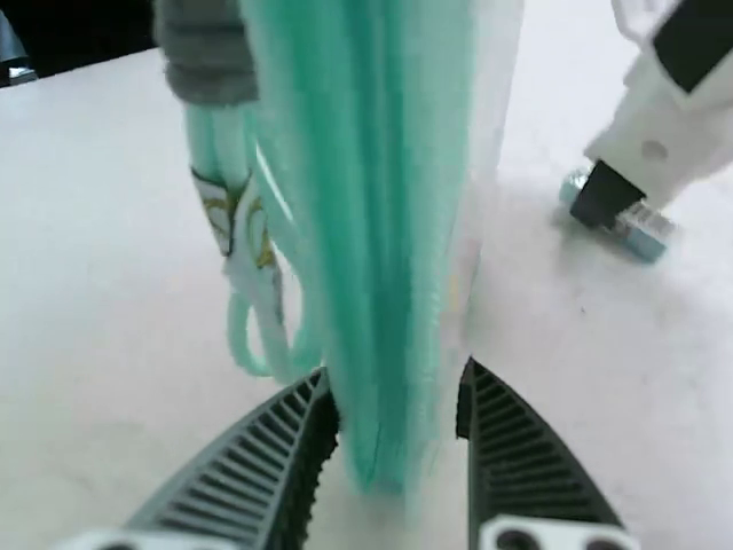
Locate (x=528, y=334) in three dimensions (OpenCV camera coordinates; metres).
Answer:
(0.071, 0.024, 0.229)

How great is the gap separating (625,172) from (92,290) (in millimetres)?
250

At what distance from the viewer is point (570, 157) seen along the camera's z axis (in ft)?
0.990

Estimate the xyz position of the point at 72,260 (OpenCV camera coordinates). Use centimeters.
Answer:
(-15.3, -0.9, 26.8)

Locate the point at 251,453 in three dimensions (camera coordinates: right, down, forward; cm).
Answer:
(-2.1, 3.1, 9.3)

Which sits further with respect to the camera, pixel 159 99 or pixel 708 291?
pixel 159 99

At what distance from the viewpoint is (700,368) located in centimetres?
21.2

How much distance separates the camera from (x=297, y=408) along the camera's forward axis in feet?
0.363

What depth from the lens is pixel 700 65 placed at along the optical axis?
0.167 m

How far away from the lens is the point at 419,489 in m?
0.184

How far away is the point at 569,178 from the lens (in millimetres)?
271

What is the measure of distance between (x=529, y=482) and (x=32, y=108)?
0.401 meters

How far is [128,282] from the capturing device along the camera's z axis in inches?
10.05

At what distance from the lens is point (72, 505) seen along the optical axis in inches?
7.61

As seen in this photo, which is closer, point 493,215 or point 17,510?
point 17,510

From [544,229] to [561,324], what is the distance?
0.059 metres

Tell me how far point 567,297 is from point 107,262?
0.227 m

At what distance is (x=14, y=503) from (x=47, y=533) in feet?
0.067

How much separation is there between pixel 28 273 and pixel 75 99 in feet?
0.504

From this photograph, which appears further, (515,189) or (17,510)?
(515,189)

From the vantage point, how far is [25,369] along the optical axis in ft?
0.759
